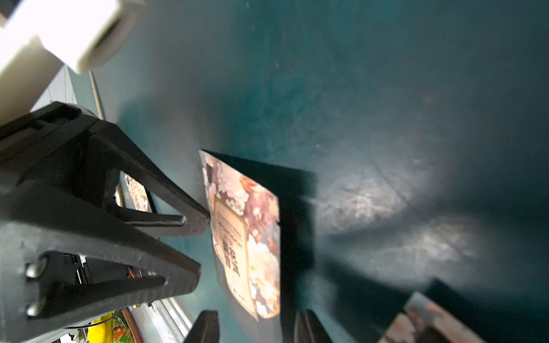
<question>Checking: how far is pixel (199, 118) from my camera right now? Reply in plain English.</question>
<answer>About 144 millimeters.</answer>
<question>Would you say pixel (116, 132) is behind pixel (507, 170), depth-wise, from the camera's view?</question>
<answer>yep</answer>
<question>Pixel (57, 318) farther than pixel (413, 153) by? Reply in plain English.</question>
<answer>Just about 36 millimeters.</answer>
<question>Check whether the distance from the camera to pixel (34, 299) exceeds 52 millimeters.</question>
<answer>yep</answer>
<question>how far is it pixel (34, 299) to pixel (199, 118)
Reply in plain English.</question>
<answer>Just about 104 millimeters.</answer>
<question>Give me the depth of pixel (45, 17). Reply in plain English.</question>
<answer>86 millimeters.</answer>
